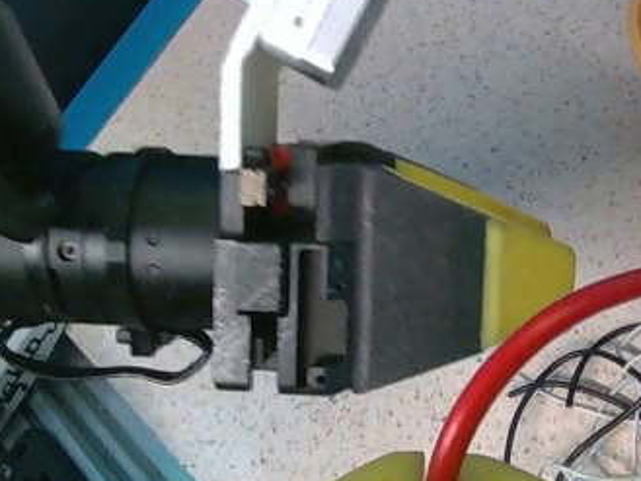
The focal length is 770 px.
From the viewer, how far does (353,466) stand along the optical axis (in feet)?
1.34

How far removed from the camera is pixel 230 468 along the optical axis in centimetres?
44.7

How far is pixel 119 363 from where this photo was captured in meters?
0.52

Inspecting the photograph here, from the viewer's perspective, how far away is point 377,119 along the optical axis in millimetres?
486

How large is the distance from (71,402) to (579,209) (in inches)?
13.80

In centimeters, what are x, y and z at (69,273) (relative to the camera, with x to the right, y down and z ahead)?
(-6.7, 0.9, 21.8)

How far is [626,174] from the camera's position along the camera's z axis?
38.5 cm

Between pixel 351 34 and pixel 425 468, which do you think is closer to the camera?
pixel 425 468

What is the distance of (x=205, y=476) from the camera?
1.488 ft

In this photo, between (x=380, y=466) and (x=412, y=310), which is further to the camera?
(x=412, y=310)

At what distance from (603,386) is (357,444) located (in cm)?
13.4

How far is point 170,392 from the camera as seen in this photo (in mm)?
489

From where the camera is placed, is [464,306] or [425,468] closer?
[425,468]

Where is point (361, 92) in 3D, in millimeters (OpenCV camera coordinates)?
(28, -97, 500)

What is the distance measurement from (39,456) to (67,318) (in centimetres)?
32.4

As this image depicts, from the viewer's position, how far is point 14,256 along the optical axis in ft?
0.71

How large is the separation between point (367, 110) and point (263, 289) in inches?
12.27

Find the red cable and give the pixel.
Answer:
(624, 295)
